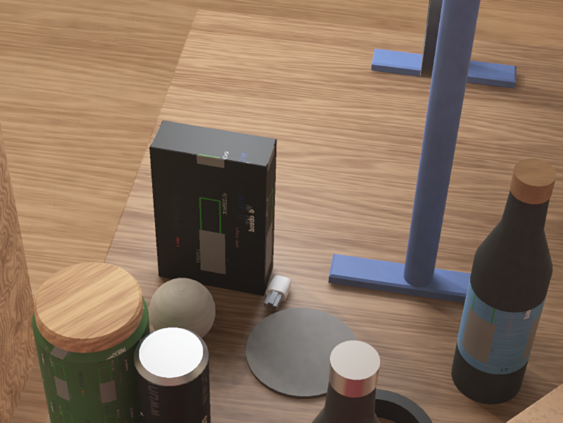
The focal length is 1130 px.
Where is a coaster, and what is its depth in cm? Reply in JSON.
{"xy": [295, 351], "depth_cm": 97.4}
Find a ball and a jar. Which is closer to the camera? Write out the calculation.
Ball: at (182, 307), depth: about 94.4 cm
Jar: at (90, 342), depth: about 79.3 cm
Comparison: 79.3 < 94.4
Closer: jar
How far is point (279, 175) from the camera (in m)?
1.14
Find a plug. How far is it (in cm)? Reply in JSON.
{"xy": [277, 292], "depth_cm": 101.2}
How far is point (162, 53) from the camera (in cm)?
246.8
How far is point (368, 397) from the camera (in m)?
0.69
